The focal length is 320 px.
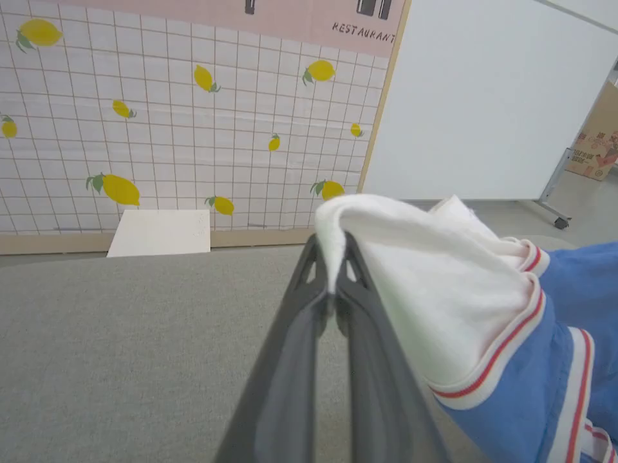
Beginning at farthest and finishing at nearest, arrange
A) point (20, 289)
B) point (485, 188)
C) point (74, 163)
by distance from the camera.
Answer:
1. point (485, 188)
2. point (74, 163)
3. point (20, 289)

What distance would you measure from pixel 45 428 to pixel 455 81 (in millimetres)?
1209

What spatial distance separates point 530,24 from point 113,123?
4.088ft

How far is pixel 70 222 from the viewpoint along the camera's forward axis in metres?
0.782

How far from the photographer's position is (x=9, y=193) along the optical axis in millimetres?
704

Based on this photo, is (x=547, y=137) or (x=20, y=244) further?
(x=547, y=137)

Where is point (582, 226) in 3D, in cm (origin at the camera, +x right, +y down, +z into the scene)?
(129.1, -2.5, 143.7)

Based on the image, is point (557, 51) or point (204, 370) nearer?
point (204, 370)

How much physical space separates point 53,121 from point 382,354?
2.746ft

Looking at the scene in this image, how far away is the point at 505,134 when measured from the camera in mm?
1186

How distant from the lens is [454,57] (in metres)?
0.959

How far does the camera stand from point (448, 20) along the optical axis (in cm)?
88.9

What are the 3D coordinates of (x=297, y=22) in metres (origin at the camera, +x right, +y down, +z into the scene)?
(-0.025, -0.445, 0.656)

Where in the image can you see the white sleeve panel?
(435, 283)

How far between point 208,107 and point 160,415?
634 mm

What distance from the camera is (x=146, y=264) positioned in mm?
390

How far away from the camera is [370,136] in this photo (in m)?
0.853

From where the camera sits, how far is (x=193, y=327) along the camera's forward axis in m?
0.322
